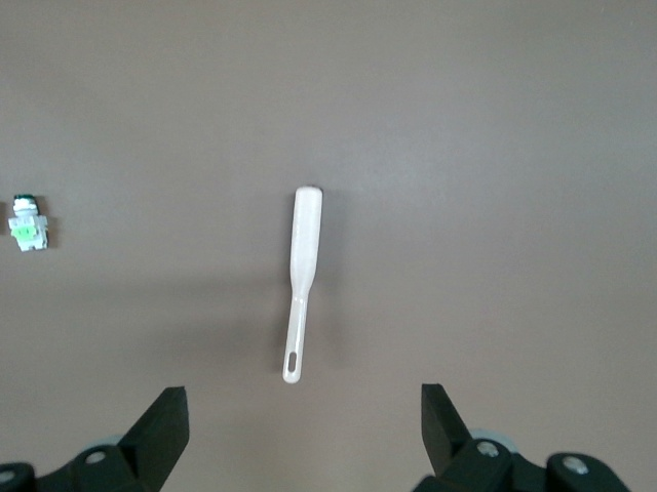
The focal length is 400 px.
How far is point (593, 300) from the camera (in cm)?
63.2
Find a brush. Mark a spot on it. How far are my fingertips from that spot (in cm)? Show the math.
Where the fingertips would meet: at (304, 392), depth ≈ 16.4 cm
Brush: at (301, 276), depth ≈ 56.7 cm
Ahead = object depth - fingertip depth = 56.7 - 16.4 = 40.3 cm
Right of the fingertips ≈ -3.1 cm
Down from the fingertips ≈ -1.9 cm
Distance = sqrt(ahead^2 + right^2 + down^2) = sqrt(40.3^2 + (-3.1)^2 + (-1.9)^2) = 40.5 cm
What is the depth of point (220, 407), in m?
0.641
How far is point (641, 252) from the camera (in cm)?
62.7
